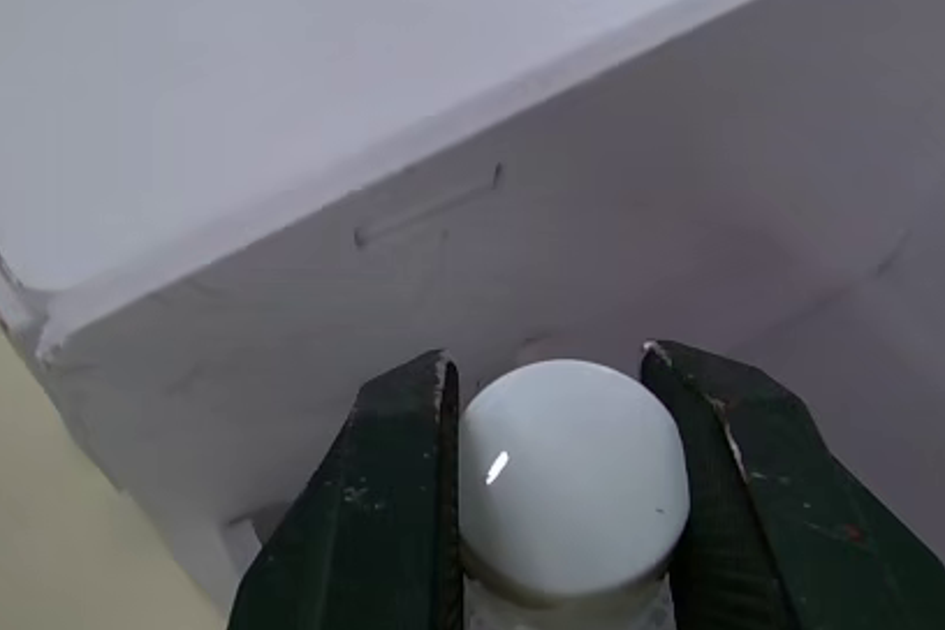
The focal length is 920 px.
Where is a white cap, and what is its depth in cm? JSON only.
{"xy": [575, 503], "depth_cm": 7.8}
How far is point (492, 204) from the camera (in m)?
0.110
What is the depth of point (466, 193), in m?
0.105
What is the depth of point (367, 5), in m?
0.109
